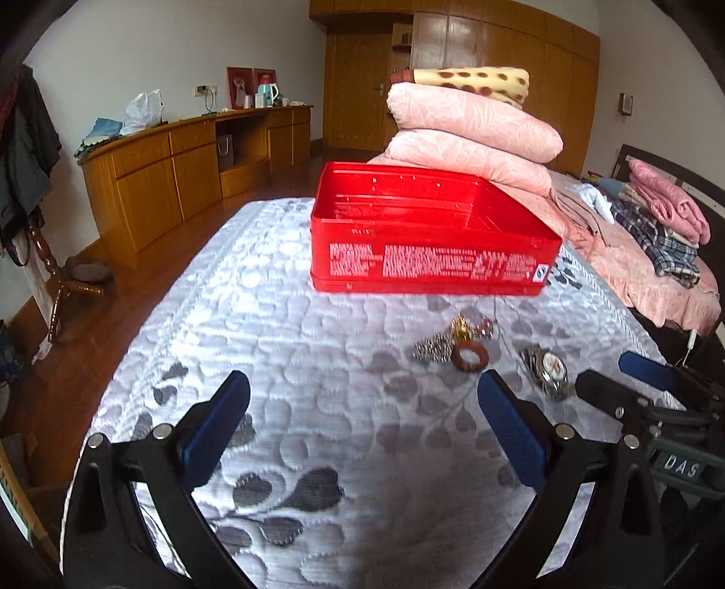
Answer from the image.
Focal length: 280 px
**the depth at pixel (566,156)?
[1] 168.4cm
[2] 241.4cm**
2

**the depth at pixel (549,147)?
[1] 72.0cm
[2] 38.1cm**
1

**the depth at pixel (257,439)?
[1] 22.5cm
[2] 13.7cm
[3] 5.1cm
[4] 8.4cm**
2

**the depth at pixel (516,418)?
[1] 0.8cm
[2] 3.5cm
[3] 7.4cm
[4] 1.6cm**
3

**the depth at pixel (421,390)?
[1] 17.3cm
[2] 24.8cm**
1

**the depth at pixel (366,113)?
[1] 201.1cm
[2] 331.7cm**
2

